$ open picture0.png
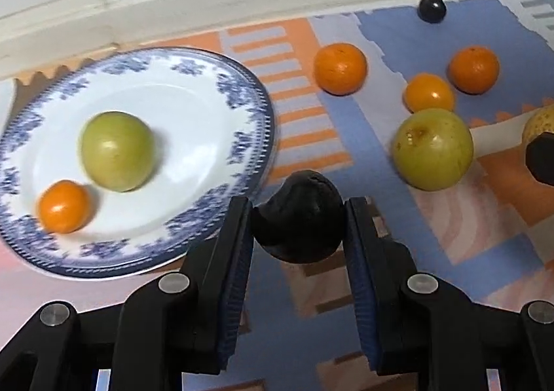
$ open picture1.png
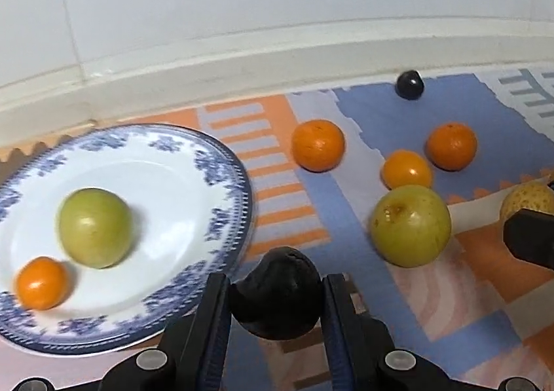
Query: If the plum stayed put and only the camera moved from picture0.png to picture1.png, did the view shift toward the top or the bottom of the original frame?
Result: The top
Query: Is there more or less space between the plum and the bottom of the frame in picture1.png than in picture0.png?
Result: Less
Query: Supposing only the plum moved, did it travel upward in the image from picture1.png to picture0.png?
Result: Yes
